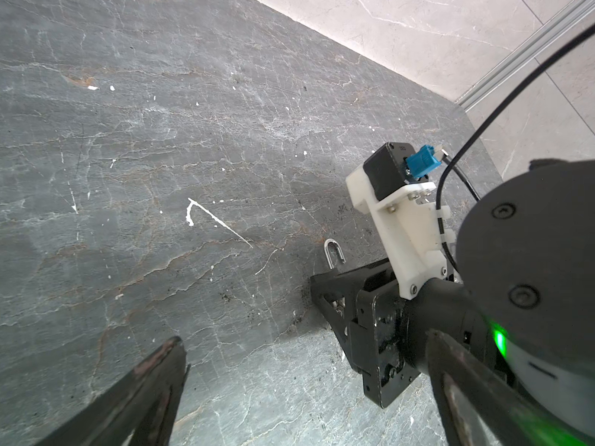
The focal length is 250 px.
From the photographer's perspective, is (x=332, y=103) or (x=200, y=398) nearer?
(x=200, y=398)

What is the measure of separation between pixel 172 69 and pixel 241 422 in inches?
12.53

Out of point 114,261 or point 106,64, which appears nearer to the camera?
point 114,261

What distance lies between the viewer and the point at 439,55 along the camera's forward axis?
0.60m

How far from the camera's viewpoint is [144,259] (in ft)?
0.64

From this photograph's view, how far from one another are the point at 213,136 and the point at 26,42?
15.9 cm

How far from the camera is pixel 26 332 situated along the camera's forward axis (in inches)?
6.10

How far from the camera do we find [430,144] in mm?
509

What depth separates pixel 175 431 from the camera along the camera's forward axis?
0.17 meters

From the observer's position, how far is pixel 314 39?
0.45 meters

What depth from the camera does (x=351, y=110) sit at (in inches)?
16.28

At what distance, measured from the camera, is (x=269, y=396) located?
197 millimetres

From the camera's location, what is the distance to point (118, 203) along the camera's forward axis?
20.1cm

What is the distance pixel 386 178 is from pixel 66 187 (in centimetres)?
23.0

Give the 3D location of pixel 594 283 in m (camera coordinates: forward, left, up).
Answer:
(0.058, -0.072, -0.014)

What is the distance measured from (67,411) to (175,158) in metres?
0.18

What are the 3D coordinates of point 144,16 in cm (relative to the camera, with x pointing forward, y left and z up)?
(28.6, 17.5, 22.2)

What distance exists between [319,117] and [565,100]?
2.183 feet

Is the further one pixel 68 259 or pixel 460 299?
pixel 68 259

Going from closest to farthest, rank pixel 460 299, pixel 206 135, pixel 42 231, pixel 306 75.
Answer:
pixel 460 299 < pixel 42 231 < pixel 206 135 < pixel 306 75

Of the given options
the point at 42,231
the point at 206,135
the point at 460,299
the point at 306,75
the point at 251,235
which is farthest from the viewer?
the point at 306,75

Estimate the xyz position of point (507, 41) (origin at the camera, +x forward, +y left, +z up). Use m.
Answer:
(0.596, -0.542, 0.438)

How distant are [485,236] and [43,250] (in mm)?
245
